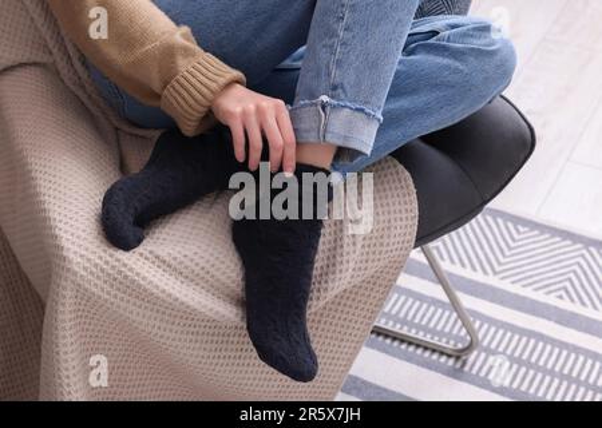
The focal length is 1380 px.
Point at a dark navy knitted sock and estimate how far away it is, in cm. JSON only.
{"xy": [281, 282], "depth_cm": 166.0}
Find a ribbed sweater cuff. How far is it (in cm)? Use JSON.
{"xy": [197, 92], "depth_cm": 166.3}
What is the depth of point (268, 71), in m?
1.78
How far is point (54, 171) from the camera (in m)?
1.71
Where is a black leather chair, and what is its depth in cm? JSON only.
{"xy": [462, 187], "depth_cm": 183.5}
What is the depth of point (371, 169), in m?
1.79
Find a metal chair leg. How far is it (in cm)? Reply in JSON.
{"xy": [456, 309], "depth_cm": 210.5}
